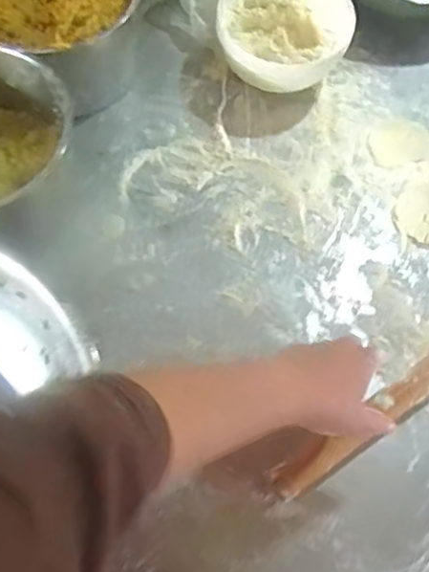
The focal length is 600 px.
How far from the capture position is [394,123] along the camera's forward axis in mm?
749

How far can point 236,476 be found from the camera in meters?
0.57

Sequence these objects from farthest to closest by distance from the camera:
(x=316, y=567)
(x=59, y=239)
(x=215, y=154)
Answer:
(x=215, y=154) → (x=59, y=239) → (x=316, y=567)

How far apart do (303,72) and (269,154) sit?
0.363 ft

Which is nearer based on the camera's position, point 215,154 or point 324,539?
point 324,539

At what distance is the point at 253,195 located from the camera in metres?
0.70

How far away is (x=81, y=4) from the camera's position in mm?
693

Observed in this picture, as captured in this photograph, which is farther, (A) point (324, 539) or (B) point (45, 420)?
(A) point (324, 539)

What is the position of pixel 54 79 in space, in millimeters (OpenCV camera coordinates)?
(-164, -210, 617)

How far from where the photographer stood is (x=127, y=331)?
1.996ft

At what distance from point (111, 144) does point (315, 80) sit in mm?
262

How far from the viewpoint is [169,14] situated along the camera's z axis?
0.81m

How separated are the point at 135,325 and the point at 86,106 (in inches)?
10.90

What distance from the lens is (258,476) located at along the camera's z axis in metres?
0.57

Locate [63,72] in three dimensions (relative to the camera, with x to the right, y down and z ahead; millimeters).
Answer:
(-157, -221, 625)

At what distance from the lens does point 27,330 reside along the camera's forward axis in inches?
22.22

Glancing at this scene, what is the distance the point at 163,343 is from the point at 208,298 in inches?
2.86

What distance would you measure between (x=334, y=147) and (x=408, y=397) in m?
0.31

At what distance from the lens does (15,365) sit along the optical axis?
596 mm

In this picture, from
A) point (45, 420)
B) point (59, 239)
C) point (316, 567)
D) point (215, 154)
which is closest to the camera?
point (45, 420)

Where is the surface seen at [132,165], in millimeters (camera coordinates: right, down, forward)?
(-96, -140, 702)

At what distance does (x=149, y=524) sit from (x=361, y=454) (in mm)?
216
